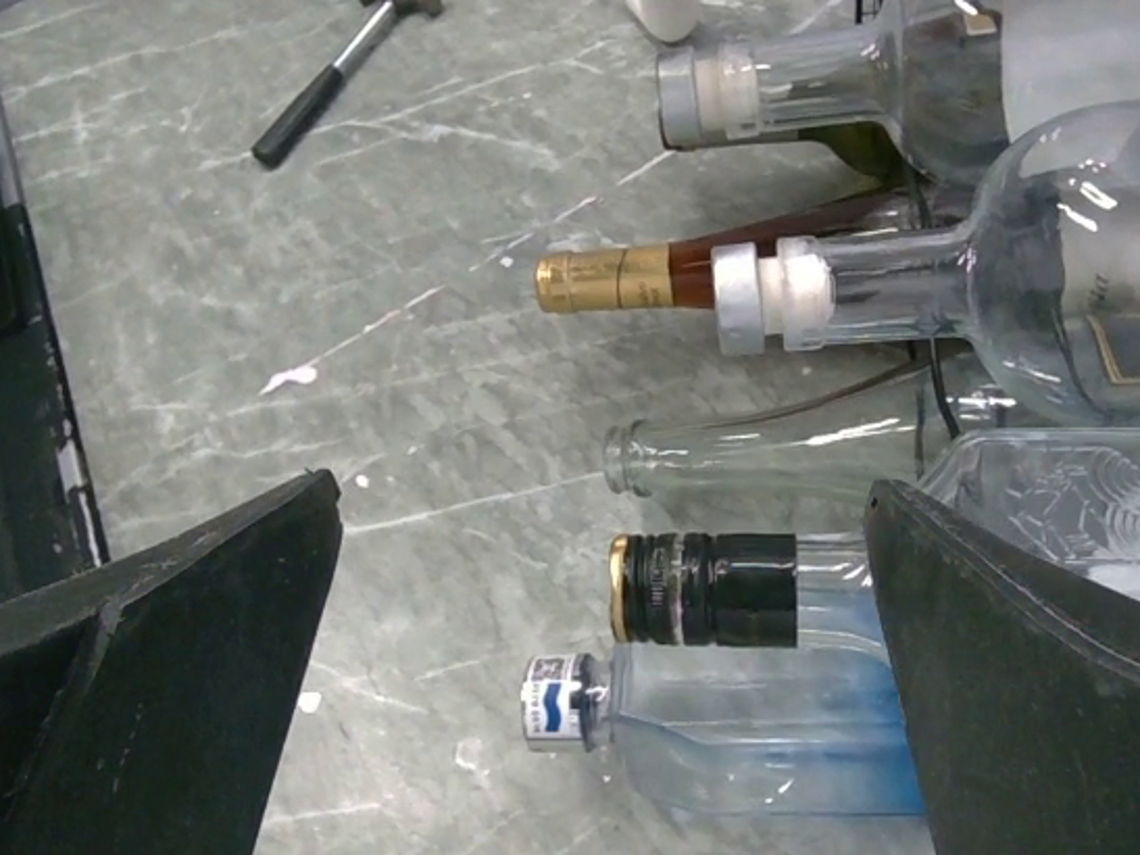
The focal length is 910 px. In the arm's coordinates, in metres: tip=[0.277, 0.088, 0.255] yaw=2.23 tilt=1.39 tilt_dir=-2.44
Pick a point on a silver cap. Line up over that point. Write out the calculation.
Silver cap: pixel (740, 318)
Going straight down, the gripper lands at: (680, 642)
Offset right in the picture ≈ 0.021 m
Offset up in the picture ≈ 0.089 m
Picture right, in the arm's axes = (cos(yaw), sin(yaw)) = (cos(2.23), sin(2.23)) = (-0.612, 0.790)
Picture up, in the arm's axes = (-sin(yaw), cos(yaw)) = (-0.790, -0.612)
Move = offset right · picture right + offset up · picture up = 0.021 · (-0.612, 0.790) + 0.089 · (-0.790, -0.612) = (-0.083, -0.038) m
Goal = tip + move = (0.277, 0.088) + (-0.083, -0.038) = (0.194, 0.050) m
Distance to move = √((-0.083)² + (-0.038)²) = 0.091 m
Lined up before the move (within 0.02 m)? 0.091 ≥ 0.02, so no
